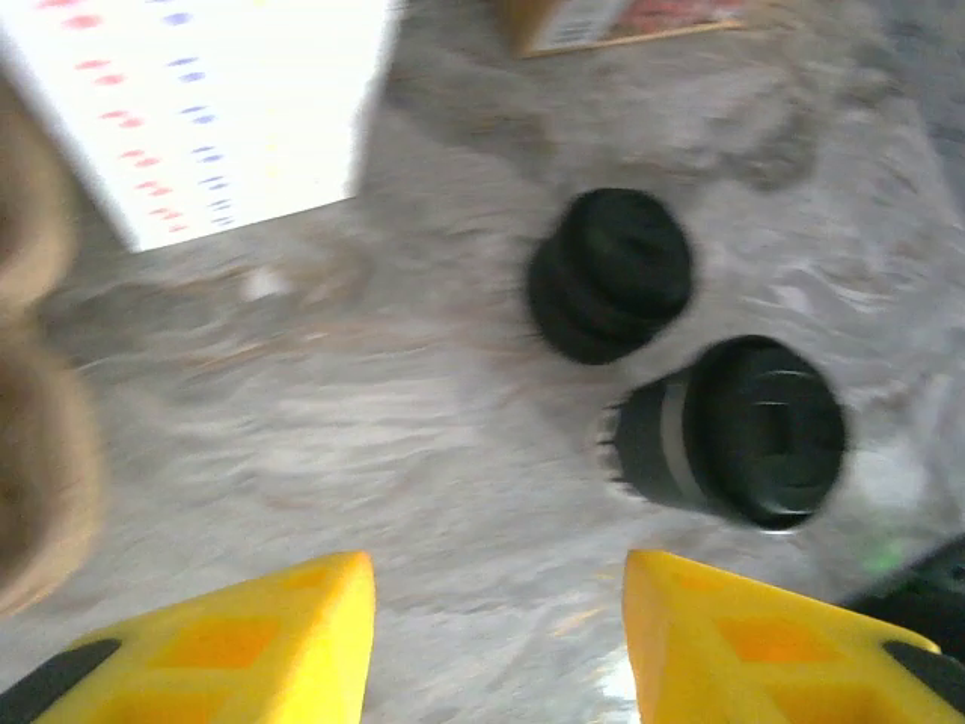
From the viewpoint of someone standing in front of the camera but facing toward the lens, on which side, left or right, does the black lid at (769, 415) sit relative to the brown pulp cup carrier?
Left
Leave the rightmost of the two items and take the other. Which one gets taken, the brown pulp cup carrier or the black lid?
The brown pulp cup carrier
